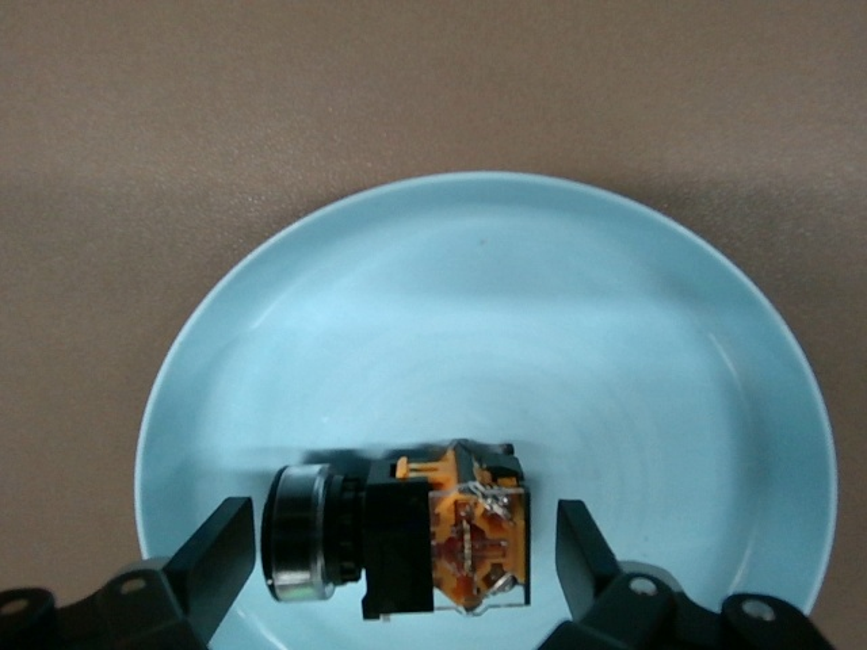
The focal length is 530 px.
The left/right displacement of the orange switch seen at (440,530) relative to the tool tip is 1.1 cm to the right.
